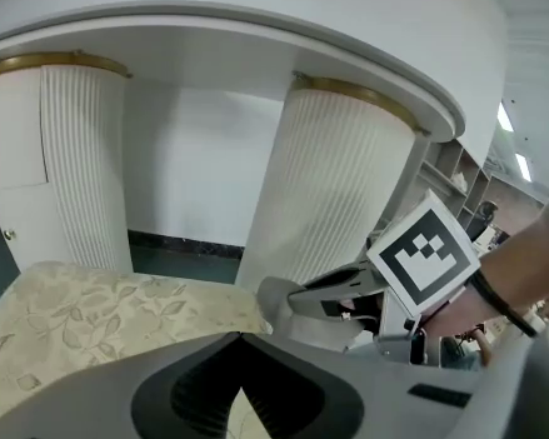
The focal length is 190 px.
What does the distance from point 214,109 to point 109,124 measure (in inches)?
15.63

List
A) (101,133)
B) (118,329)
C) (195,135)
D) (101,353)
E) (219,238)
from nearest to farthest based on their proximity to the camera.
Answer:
1. (101,353)
2. (118,329)
3. (101,133)
4. (195,135)
5. (219,238)

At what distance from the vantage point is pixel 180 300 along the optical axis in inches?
7.17

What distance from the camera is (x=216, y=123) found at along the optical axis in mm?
660

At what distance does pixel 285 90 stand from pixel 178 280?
48.6cm

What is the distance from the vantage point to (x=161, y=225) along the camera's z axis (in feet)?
2.56

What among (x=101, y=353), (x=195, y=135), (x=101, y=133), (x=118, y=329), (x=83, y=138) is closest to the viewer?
(x=101, y=353)

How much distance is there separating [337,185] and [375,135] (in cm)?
10.3

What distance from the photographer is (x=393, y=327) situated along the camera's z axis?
13.9 cm

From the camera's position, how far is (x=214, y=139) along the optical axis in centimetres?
68.5

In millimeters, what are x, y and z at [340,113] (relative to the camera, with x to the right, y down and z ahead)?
(108, -167, 283)

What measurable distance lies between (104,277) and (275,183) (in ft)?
1.12

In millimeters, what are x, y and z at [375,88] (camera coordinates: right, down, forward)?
(156, -195, 248)

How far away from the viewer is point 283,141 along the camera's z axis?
36.6 centimetres

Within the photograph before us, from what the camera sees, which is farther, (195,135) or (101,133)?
(195,135)

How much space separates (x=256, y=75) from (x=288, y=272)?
1.413 feet

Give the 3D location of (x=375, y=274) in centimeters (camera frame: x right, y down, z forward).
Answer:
(10.0, 5.1, 17.3)

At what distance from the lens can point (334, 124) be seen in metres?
0.29

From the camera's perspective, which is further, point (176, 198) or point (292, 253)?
point (176, 198)

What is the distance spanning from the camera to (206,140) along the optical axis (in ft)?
2.23

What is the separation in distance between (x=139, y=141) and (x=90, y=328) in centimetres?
74.0

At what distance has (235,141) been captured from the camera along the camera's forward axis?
710 mm

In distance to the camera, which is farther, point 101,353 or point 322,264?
point 322,264
